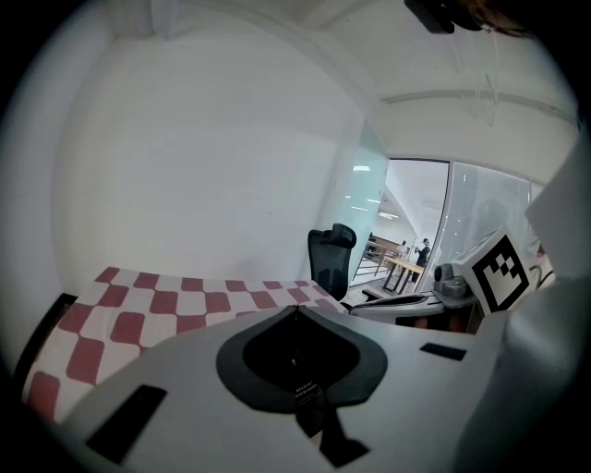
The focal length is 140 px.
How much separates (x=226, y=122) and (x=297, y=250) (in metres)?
1.162

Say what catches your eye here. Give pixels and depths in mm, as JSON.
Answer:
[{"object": "chair", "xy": [331, 257], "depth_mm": 1066}]

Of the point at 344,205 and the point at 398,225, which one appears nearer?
the point at 344,205

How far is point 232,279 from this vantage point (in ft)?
3.346

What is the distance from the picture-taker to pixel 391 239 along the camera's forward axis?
3607 mm

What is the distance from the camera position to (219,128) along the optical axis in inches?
26.41

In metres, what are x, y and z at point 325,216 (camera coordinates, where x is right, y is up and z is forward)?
(0.295, 0.219, 1.404)

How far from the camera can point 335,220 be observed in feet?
4.892

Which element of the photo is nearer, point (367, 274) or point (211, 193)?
point (211, 193)

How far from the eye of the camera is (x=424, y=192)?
1.955 m

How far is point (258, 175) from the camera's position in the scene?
916 mm

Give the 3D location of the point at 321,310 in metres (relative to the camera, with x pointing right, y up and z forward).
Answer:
(0.020, -0.057, 0.102)

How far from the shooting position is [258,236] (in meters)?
1.052

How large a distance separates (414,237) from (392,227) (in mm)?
660

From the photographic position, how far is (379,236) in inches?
152.30

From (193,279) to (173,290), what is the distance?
82 mm

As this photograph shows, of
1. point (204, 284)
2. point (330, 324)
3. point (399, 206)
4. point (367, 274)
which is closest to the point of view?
point (330, 324)

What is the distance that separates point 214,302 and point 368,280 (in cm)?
368.6
